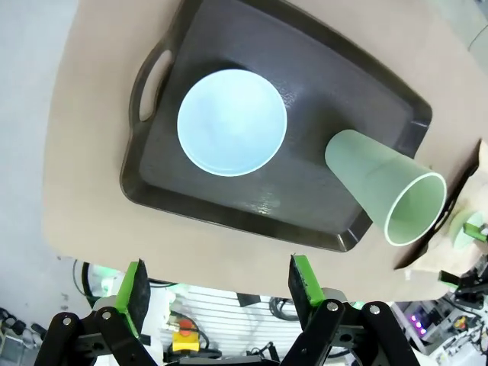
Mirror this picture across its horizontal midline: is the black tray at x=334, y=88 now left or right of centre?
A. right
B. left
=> A.
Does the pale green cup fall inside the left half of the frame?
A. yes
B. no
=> B.
